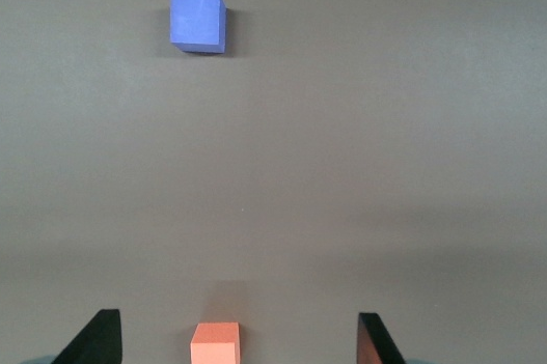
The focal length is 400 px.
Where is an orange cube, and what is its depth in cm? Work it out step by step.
Position in the image: (216, 354)
Edge pixels: (190, 354), (240, 354)
Apparent size = 240 − 190 = 50 px
Physical size ≈ 6.7 cm
Depth = focal length × physical size ÷ apparent size = 400 × 6.7 ÷ 50 = 53.6 cm
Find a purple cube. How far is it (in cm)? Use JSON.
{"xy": [198, 22], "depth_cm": 47.6}
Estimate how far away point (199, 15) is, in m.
0.475
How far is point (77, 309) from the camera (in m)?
0.589
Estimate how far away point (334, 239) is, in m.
0.574
